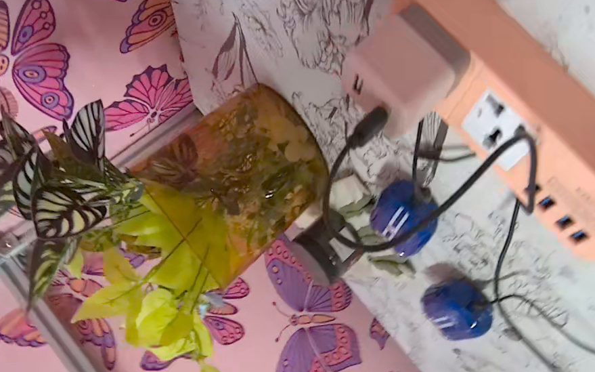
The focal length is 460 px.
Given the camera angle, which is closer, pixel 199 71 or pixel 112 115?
pixel 199 71

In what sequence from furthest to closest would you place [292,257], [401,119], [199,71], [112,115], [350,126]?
1. [292,257]
2. [112,115]
3. [199,71]
4. [350,126]
5. [401,119]

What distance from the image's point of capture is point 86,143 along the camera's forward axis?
413mm

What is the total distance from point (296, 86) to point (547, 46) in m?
0.271

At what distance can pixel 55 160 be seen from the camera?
1.344 ft

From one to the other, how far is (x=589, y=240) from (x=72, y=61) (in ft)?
1.999

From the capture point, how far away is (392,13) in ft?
0.743

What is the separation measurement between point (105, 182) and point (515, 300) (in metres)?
0.362

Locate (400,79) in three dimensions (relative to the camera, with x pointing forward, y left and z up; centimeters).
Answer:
(20.2, -4.6, 4.3)

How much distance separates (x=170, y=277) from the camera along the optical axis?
1.469 ft

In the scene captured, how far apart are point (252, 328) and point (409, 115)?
25.61 inches

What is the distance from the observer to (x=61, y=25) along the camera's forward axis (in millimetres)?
565

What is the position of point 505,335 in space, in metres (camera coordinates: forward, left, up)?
(0.408, -0.196, -0.131)

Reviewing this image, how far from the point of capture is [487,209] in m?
0.319

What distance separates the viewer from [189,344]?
420 mm

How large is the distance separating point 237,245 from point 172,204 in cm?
7.5

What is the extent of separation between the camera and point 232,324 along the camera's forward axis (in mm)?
784

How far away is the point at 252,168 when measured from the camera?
0.471 meters

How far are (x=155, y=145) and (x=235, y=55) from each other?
1.212ft

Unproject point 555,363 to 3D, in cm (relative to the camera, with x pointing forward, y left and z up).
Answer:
(36.4, -22.0, -14.1)

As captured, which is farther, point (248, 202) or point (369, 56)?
point (248, 202)

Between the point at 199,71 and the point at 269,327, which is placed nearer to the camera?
the point at 199,71

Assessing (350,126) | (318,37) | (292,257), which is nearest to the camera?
(318,37)
